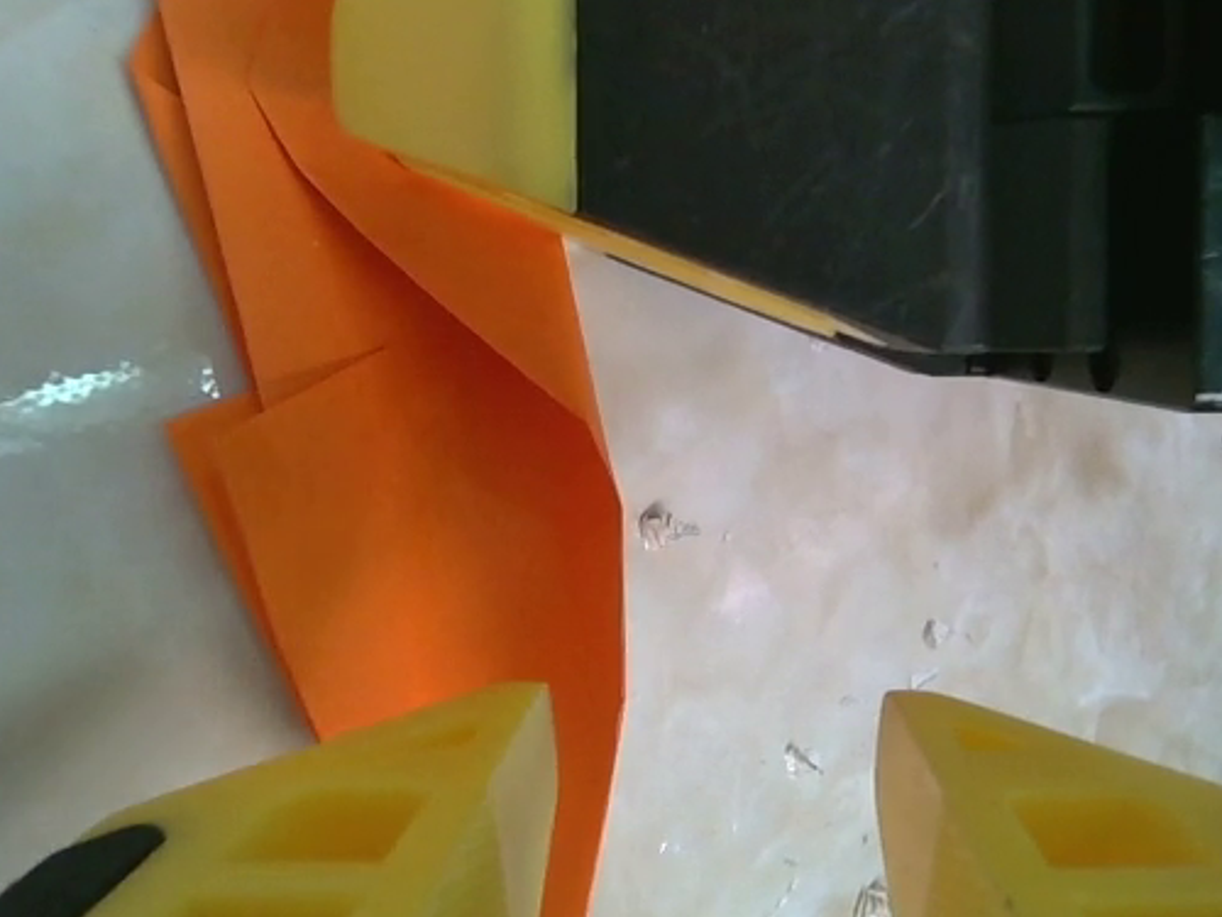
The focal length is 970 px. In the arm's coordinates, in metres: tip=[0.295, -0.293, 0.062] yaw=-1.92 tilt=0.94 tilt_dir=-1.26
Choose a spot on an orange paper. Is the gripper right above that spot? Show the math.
Orange paper: at (409, 497)
Going straight down, the gripper lands at: (452, 657)
Offset right in the image ≈ -0.007 m
Offset up in the image ≈ 0.021 m
Image right, in the arm's axes = (cos(yaw), sin(yaw)) = (cos(-1.92), sin(-1.92)) = (-0.342, -0.940)
Image up, in the arm's axes = (-sin(yaw), cos(yaw)) = (0.940, -0.342)
Move = offset right × image right + offset up × image up = -0.007 × (-0.342, -0.940) + 0.021 × (0.940, -0.342) = (0.022, -0.001) m
Goal = tip + move = (0.295, -0.293) + (0.022, -0.001) = (0.317, -0.294) m
Distance to move = √(0.022² + (-0.001)²) = 0.022 m
Lined up (within 0.02 m)? 0.022 ≥ 0.02, so no
